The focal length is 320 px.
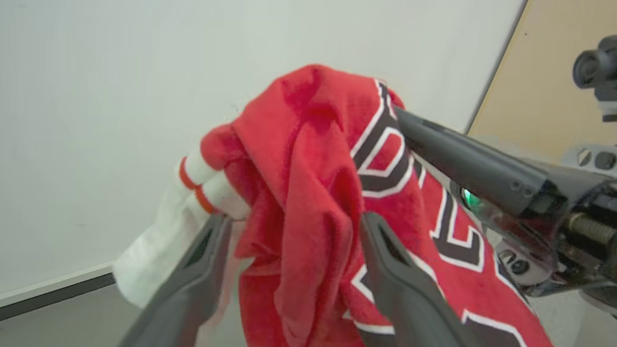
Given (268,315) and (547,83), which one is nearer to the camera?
(268,315)

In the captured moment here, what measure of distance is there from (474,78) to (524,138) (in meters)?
0.41

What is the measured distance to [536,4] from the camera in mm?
1542

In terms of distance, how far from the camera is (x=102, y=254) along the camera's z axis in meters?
0.70

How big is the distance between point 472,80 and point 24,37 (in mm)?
1665

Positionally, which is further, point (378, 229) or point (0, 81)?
point (0, 81)

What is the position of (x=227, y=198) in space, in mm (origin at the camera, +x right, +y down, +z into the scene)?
(-32, 10, 124)

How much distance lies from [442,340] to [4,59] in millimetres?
667

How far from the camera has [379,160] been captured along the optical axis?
0.419ft

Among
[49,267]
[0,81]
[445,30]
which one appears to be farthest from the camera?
[445,30]

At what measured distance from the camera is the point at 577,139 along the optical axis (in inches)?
59.99

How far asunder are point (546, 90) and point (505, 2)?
0.45 m

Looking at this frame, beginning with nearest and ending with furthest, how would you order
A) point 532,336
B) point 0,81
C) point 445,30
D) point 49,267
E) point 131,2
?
point 532,336, point 0,81, point 131,2, point 49,267, point 445,30

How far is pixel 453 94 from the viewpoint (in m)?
1.51

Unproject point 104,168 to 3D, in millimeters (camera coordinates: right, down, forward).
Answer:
(-415, -11, 626)

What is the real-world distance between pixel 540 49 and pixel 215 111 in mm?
1592

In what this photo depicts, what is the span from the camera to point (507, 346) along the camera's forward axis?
134mm

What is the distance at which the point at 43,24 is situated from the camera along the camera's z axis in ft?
1.56

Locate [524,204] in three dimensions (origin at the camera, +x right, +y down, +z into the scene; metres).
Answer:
(0.103, 0.015, 0.157)

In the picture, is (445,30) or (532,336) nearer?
(532,336)

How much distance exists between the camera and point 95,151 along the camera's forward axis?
0.60m

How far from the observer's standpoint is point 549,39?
5.044 feet

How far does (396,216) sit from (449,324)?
63 mm
